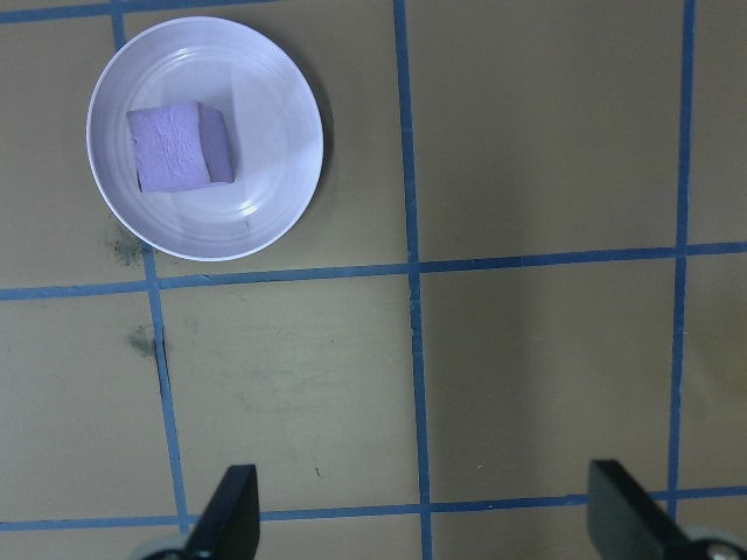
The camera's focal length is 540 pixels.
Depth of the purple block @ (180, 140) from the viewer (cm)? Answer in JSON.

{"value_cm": 42}

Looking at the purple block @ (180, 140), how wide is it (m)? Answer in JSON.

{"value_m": 0.07}

